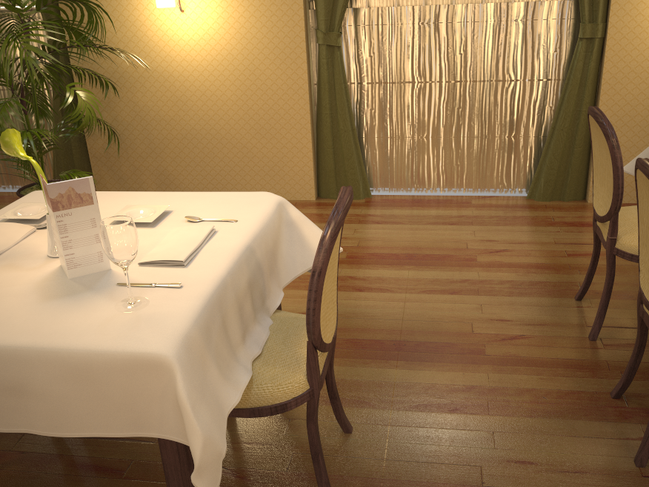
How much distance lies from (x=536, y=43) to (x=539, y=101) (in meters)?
0.37

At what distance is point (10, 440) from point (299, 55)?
2.86 meters

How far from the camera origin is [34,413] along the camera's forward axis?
157 centimetres

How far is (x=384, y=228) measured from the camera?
13.4 ft

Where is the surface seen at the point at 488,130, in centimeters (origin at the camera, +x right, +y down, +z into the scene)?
(111, -76, 442)

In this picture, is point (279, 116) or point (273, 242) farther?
point (279, 116)

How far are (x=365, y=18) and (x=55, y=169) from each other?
8.38 feet

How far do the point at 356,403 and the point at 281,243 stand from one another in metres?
0.68

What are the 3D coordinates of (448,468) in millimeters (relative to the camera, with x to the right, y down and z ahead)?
(404, 733, 2122)

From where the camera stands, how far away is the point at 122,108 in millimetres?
4623

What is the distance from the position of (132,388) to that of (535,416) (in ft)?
4.88

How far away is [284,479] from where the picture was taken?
212 centimetres

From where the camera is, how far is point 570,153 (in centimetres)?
425

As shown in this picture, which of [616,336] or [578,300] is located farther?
[578,300]

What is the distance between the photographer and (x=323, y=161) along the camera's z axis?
15.0ft

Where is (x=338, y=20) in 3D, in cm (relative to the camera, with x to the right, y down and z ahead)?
(9, -141, 417)

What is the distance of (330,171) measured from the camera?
4571 mm

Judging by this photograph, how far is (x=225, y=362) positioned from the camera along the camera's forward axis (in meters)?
1.73

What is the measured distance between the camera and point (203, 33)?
4319 millimetres

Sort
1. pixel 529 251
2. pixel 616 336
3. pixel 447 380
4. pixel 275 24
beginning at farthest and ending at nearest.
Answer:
1. pixel 275 24
2. pixel 529 251
3. pixel 616 336
4. pixel 447 380

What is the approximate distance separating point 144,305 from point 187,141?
10.3 feet

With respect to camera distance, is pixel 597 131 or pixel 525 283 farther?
pixel 525 283

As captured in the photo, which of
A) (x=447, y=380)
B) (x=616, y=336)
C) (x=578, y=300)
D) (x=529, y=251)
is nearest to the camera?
(x=447, y=380)
